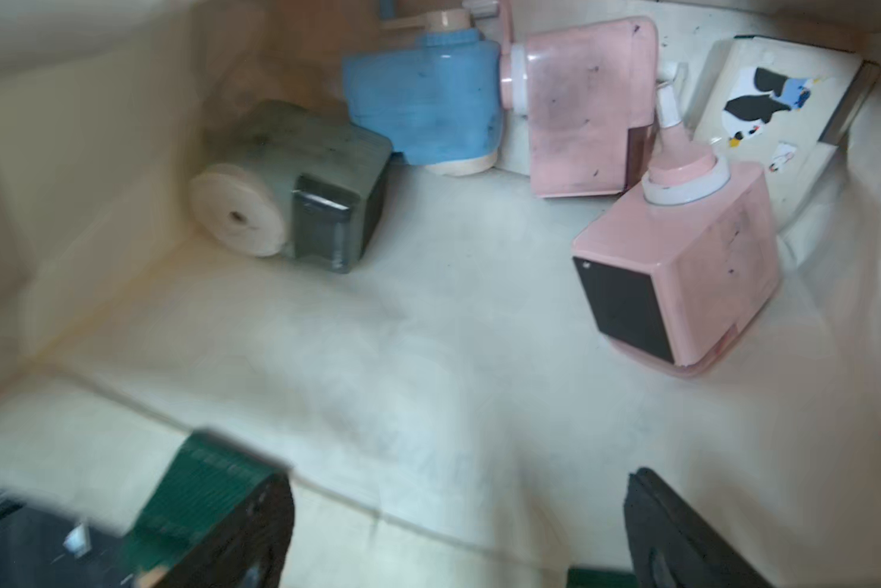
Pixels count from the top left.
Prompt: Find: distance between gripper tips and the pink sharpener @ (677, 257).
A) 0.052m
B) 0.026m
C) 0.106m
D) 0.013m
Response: C) 0.106m

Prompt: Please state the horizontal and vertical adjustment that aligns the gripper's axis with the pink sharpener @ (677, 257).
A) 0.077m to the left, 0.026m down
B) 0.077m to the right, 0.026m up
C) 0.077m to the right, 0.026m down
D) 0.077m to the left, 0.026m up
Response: B) 0.077m to the right, 0.026m up

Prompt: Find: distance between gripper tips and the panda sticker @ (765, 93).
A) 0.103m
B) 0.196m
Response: B) 0.196m

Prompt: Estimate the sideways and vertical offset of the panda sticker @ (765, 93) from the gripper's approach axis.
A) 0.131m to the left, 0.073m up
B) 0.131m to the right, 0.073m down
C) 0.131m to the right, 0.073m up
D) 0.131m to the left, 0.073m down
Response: C) 0.131m to the right, 0.073m up

